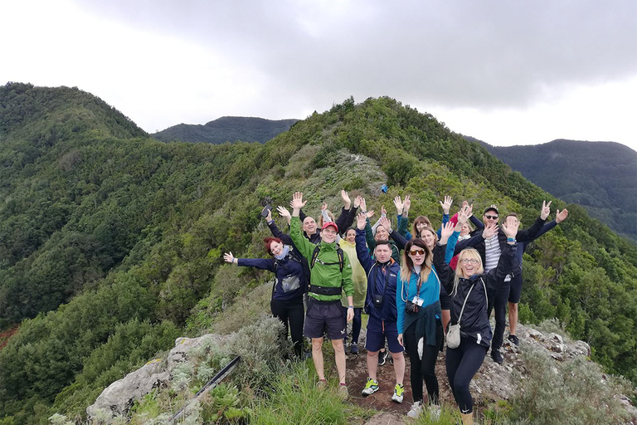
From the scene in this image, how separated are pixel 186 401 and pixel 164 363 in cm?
212

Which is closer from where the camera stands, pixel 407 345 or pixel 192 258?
pixel 407 345

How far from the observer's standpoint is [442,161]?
87.9 feet

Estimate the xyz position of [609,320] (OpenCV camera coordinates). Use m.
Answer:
(22.27, 8.29, 24.31)

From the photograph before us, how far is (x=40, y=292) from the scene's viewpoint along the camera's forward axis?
51.5m

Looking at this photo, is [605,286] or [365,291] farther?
[605,286]

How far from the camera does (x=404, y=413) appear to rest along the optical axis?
3.71 m

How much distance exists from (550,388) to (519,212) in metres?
20.2

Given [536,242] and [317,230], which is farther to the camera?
[536,242]

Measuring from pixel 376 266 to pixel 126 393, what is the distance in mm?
4259

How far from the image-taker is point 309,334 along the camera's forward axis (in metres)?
3.90

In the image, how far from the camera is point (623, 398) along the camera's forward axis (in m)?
4.64

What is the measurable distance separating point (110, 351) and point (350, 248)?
2451cm

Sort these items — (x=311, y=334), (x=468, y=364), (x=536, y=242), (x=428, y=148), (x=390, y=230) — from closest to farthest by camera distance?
(x=468, y=364) → (x=311, y=334) → (x=390, y=230) → (x=536, y=242) → (x=428, y=148)

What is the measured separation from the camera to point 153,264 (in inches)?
1227

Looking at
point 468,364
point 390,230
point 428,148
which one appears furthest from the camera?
point 428,148

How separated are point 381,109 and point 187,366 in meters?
31.7

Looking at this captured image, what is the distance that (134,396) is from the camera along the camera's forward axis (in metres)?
4.67

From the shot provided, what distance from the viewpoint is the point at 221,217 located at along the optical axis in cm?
2427

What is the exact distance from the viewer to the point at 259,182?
28.1m

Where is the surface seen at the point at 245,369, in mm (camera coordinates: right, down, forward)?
(-914, 1980, 3998)

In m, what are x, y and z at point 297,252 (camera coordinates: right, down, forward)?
(-0.30, 0.56, 4.43)

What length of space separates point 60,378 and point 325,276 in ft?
113
